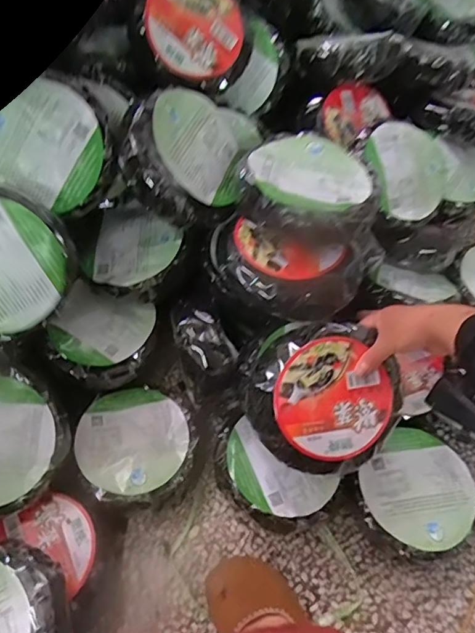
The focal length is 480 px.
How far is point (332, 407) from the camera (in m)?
0.556
